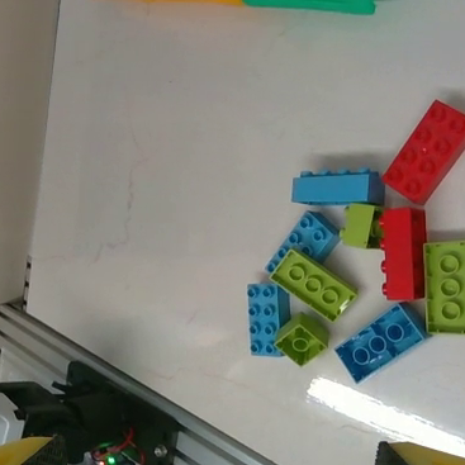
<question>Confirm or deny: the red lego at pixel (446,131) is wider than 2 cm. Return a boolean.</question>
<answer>true</answer>
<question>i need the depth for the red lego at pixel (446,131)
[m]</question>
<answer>0.331 m</answer>
